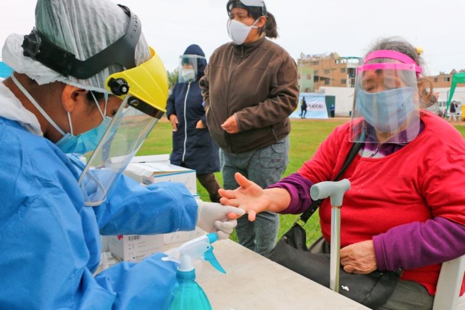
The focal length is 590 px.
> Estimate the camera's range to the spray bottle nozzle. Use a full sentence.
From the look of it, the spray bottle nozzle is 109.8 centimetres from the camera.
> What's the depth to the cardboard box @ (161,174)? Tell me briefly.
The cardboard box @ (161,174) is at a depth of 157.1 centimetres.
> Could you tell me how long the blue surgical mask @ (69,137) is in the real world? Use a full sentence.
The longest side of the blue surgical mask @ (69,137) is approximately 19.7 centimetres.
